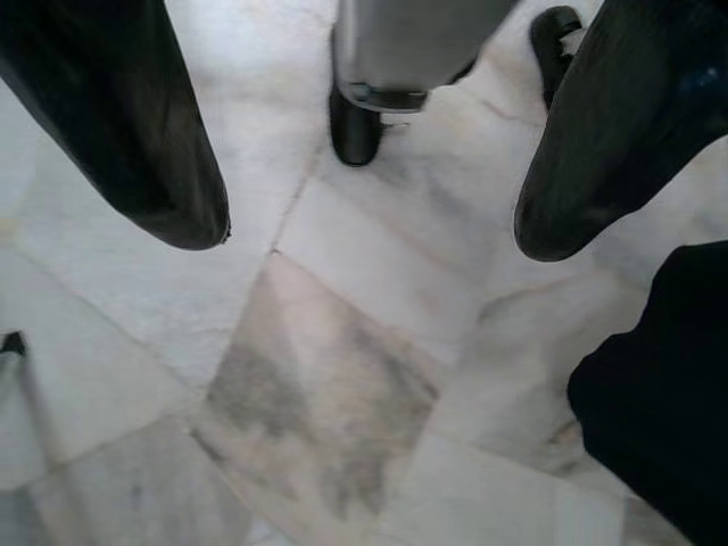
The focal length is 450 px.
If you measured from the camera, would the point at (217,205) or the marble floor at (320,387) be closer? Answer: The point at (217,205).
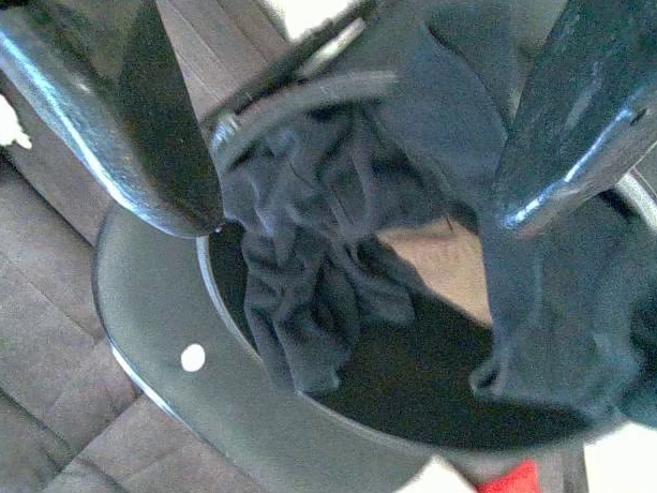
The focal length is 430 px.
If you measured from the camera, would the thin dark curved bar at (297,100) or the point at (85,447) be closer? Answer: The thin dark curved bar at (297,100).
